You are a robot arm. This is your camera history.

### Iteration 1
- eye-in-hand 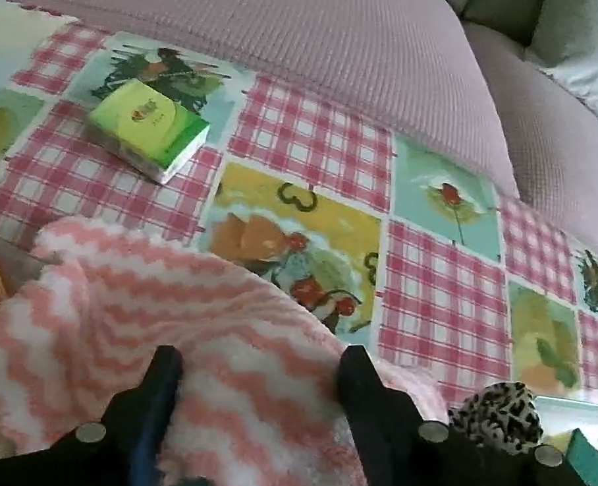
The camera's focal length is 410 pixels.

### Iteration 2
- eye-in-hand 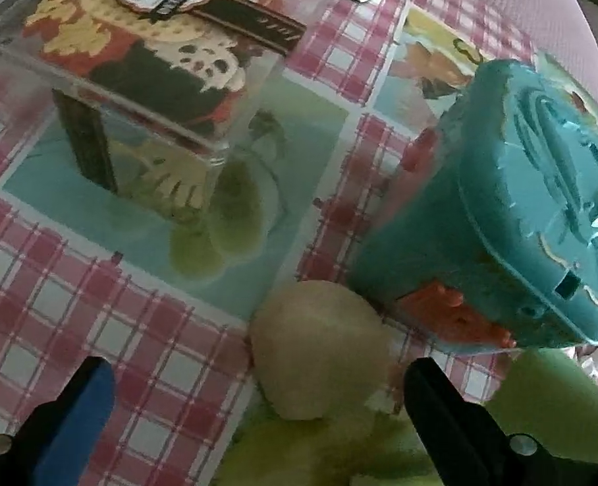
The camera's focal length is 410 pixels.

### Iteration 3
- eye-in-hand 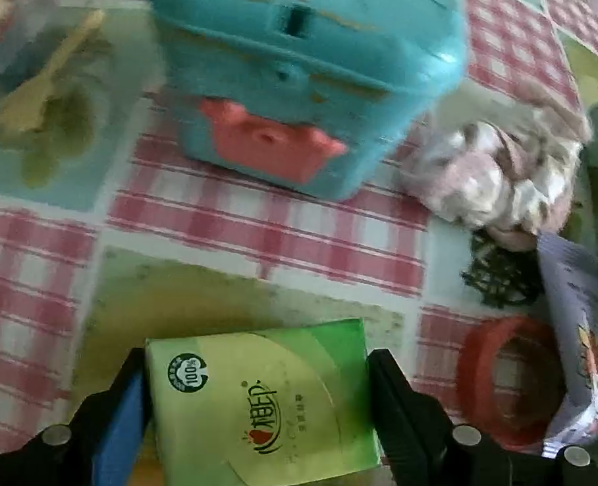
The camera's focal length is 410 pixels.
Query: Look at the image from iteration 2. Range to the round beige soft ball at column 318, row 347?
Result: approx. 13.2 cm
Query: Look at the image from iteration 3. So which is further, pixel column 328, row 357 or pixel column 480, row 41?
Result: pixel column 480, row 41
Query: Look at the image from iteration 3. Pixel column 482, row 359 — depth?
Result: approx. 13.5 cm
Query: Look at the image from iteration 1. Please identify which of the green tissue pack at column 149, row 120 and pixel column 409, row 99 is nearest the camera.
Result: the green tissue pack at column 149, row 120
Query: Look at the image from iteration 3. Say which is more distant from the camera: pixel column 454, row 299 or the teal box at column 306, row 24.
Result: pixel column 454, row 299
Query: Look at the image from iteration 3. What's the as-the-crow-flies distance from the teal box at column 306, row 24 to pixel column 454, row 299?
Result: approx. 12.2 cm
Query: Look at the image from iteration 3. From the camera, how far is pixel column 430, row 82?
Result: approx. 8.1 cm
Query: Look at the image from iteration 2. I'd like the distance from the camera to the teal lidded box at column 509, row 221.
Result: approx. 8.6 cm
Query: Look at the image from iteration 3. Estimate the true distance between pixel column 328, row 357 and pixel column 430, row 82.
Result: approx. 7.6 cm
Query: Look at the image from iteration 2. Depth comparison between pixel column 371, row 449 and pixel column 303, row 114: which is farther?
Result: pixel column 303, row 114
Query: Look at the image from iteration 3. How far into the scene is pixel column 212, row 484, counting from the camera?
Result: approx. 9.5 cm
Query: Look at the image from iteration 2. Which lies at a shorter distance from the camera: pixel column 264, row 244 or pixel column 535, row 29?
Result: pixel column 264, row 244
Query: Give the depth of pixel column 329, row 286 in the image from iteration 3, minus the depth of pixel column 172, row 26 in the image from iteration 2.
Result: 4.6 cm
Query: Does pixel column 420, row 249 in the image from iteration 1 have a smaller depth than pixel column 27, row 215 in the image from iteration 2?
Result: no
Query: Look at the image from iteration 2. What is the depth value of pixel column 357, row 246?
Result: approx. 17.0 cm
